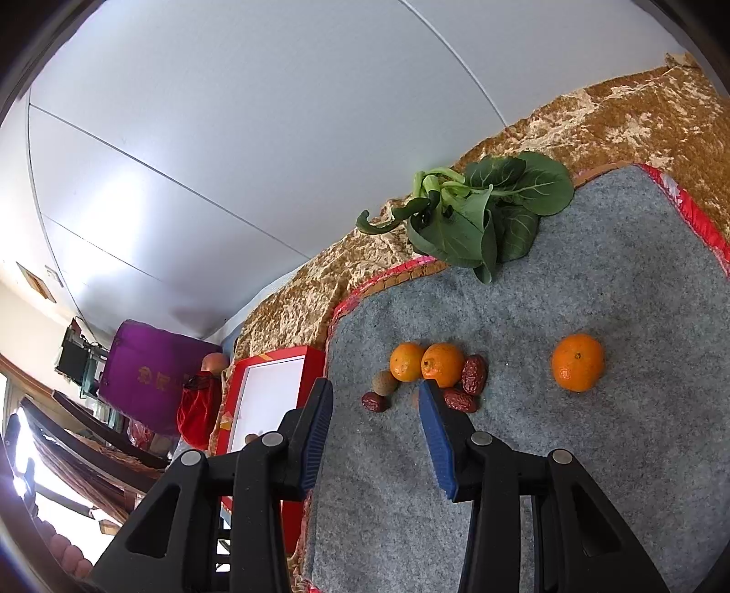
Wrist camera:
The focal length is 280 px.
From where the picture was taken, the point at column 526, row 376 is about 6.7 inches away.
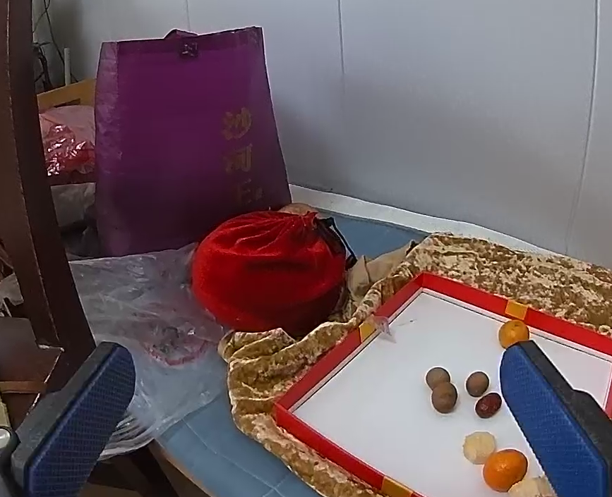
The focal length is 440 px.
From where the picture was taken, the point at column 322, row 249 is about 19.2 inches away.
